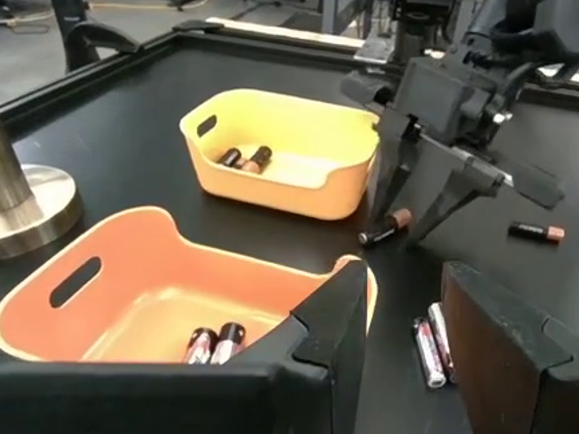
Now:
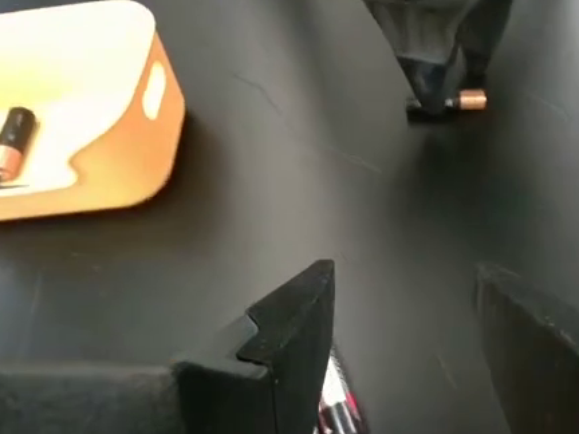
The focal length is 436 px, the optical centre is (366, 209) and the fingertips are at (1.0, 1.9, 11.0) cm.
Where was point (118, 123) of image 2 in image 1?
[361, 164]
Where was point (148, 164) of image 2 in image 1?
[353, 198]
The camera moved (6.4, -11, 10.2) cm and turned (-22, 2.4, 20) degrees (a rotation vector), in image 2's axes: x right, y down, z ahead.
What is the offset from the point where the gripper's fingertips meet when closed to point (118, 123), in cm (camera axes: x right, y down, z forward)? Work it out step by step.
Match in image 1: (361, 164)
Lens distortion: small
With the camera's turn undone = (361, 164) rotated by (22, -2.4, -20) degrees = (292, -10)
Disparity in x = 292 - 118 = 174 px
Pixels from centre = 292 - 366 = -74 px
Depth = (focal length · move right - pixels from centre · move ahead) / disparity = (436 · 6.4 - (-74) · 10.2) / 174 = (2790.4 - (-754.8)) / 174 = 3545.2 / 174 = 20.4 cm
Right of the camera ≈ -11.8 cm
Down from the camera ≈ -4.0 cm
From the fingertips = (right, down, depth) - fingertips = (-11.8, -4.0, 20.4) - (1.0, 1.9, 11.0) = (-12.8, -5.9, 9.4) cm
Between the fingers? no
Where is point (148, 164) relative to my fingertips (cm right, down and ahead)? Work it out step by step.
Match in image 1: (353, 198)
Lens distortion: small
With the camera's turn undone = (353, 198) rotated by (22, -2.4, -20) degrees = (299, 33)
Disparity in x = 299 - 148 = 151 px
Pixels from centre = 299 - 366 = -67 px
Depth = (focal length · move right - pixels from centre · move ahead) / disparity = (436 · 6.4 - (-67) · 10.2) / 151 = (2790.4 - (-683.4)) / 151 = 3473.8 / 151 = 23.0 cm
Right of the camera = (x - centre x) · depth / focal length = (148 - 366) · 23.0 / 436 = -11.5 cm
Down from the camera = (y - centre y) · depth / focal length = (164 - 209) · 23.0 / 436 = -2.4 cm
From the fingertips = (right, down, depth) - fingertips = (-11.5, -2.4, 23.0) - (1.0, 1.9, 11.0) = (-12.5, -4.3, 12.0) cm
Between the fingers? no
